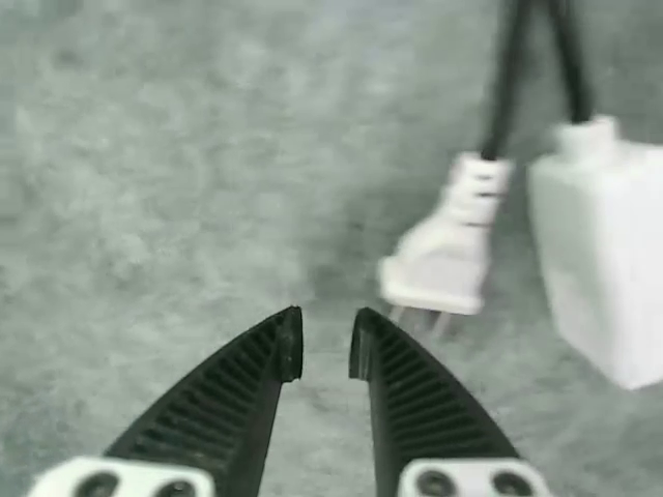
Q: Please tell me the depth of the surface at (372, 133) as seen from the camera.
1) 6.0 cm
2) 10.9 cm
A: 2)
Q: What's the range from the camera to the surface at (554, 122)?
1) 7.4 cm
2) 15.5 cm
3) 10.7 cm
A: 3)
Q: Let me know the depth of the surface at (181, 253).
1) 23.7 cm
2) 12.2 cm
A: 2)
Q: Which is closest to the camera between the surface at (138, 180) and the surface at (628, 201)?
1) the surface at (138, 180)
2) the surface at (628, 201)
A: 2)
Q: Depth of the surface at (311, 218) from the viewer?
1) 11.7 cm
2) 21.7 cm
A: 1)
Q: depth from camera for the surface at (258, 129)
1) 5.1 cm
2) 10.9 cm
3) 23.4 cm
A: 2)
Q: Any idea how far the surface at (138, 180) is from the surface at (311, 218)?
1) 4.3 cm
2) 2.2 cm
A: 1)
